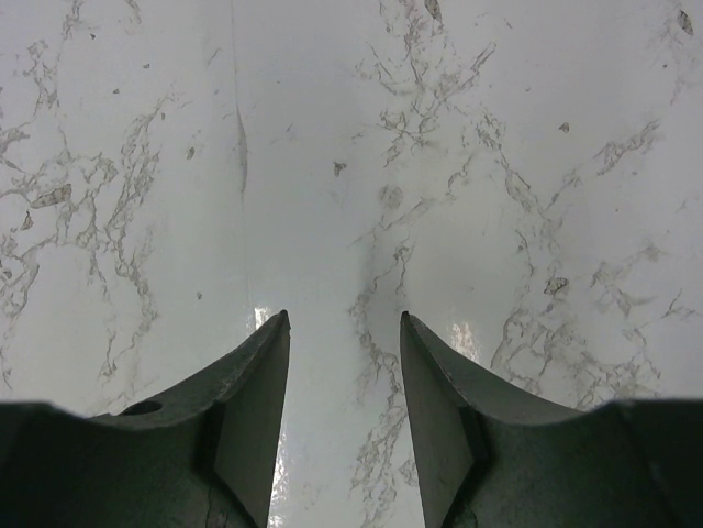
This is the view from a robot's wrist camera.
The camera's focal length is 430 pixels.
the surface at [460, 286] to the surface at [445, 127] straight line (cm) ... 8.5
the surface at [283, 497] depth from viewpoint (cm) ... 22.4
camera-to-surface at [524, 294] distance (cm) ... 21.8
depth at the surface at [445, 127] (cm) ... 22.7
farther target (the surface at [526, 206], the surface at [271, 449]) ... surface at [526, 206]
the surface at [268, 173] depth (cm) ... 23.5
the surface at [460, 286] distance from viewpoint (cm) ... 22.1
